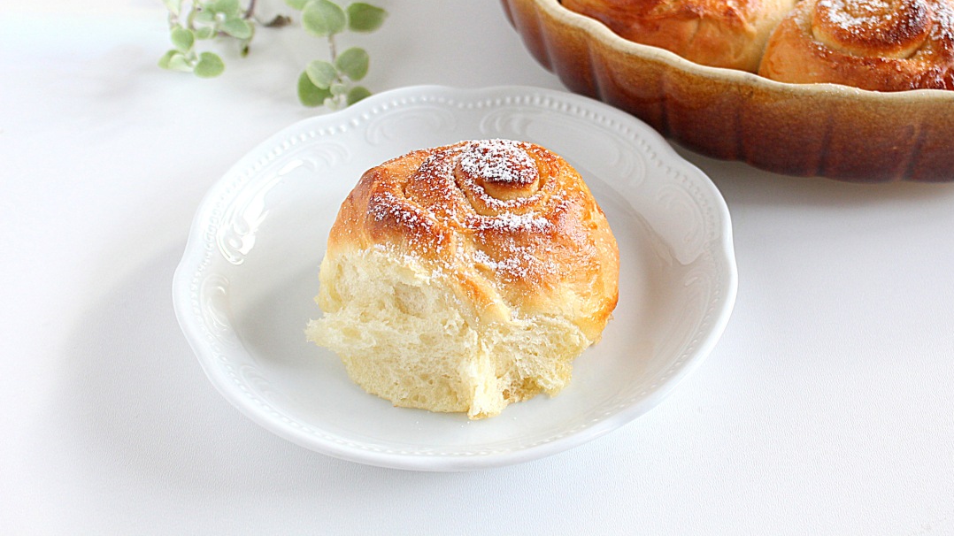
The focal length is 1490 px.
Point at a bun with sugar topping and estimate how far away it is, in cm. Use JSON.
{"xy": [466, 277], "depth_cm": 44.8}
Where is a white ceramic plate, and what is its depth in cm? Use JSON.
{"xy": [301, 210], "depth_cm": 52.8}
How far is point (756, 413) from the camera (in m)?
0.48
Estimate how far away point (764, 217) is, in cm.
54.1
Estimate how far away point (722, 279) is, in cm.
47.7
